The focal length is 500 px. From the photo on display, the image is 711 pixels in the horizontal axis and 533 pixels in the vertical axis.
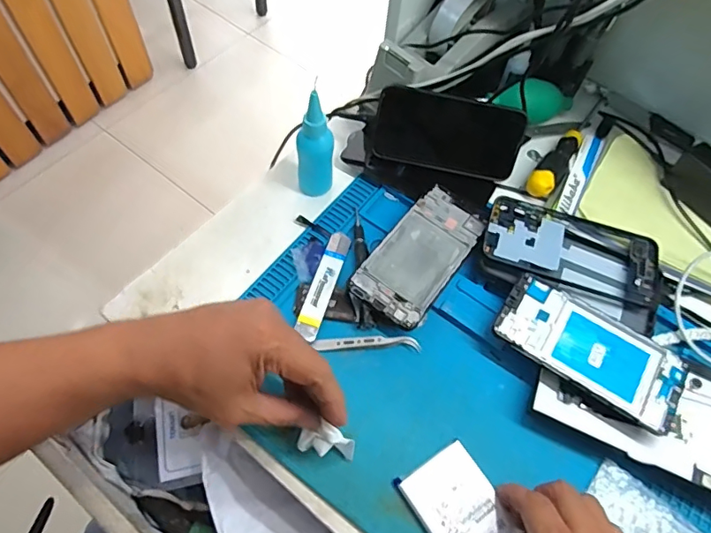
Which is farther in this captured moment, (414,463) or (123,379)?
(414,463)

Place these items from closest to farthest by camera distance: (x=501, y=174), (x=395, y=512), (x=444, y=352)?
1. (x=395, y=512)
2. (x=444, y=352)
3. (x=501, y=174)

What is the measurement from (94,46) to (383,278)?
1.366 m

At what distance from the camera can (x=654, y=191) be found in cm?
53.6

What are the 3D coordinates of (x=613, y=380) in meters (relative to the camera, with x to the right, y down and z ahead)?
(0.215, 0.095, 0.418)

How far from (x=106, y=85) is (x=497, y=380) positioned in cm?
151.3

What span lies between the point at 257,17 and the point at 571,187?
1652mm

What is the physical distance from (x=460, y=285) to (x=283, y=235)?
181mm

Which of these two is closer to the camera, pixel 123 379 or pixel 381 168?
pixel 123 379

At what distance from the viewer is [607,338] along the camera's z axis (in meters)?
0.438

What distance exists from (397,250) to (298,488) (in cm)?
22.4

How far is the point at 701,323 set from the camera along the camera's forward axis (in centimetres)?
46.4

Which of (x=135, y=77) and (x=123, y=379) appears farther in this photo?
(x=135, y=77)

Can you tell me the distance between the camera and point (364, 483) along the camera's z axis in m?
0.395

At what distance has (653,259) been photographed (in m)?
0.476

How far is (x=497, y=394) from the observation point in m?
0.433

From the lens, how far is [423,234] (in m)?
0.490

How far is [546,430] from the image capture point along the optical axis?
0.419 meters

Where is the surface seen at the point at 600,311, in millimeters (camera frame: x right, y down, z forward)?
(219, 41, 448)

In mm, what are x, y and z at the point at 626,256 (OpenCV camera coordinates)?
(265, -10, 489)

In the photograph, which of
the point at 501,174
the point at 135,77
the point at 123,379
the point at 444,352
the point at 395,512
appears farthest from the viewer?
the point at 135,77

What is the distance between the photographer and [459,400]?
16.82 inches

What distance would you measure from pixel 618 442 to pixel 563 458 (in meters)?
0.044
